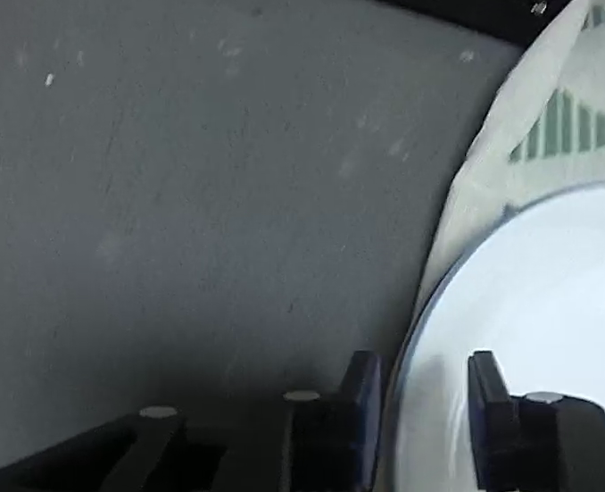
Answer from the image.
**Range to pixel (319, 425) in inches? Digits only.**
4.1

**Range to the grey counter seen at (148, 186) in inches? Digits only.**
9.5

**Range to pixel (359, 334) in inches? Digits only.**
9.0

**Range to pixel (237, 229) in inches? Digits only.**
9.4

